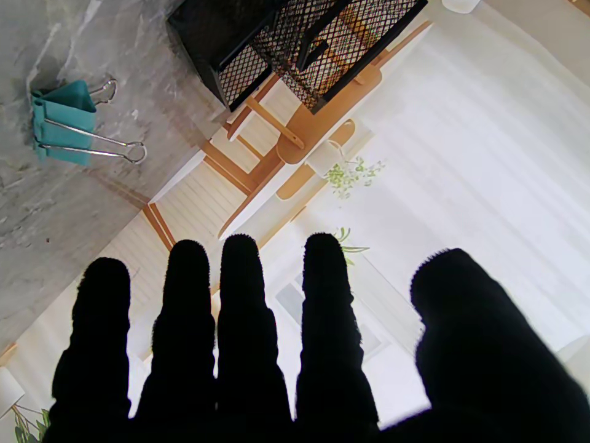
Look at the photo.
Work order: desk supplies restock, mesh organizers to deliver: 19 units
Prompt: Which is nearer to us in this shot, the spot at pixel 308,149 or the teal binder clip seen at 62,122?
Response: teal binder clip seen at 62,122

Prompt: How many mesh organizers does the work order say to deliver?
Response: 19 units

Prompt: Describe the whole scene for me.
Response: A black gripper with five finger-like tips reaches in from the bottom of the view. Beyond it are a grey marbled surface with a teal clip on it and a black mesh container near the top. The background looks like a bright room with wooden furniture and green plants, seen at a tilt.

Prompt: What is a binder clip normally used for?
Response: It is used to hold a stack of loose papers together.

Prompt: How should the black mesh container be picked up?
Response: Grip it firmly by its rim and keep it level.

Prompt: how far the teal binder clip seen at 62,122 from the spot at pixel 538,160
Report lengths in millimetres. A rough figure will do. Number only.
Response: 527

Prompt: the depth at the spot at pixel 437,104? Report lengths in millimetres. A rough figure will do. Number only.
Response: 475

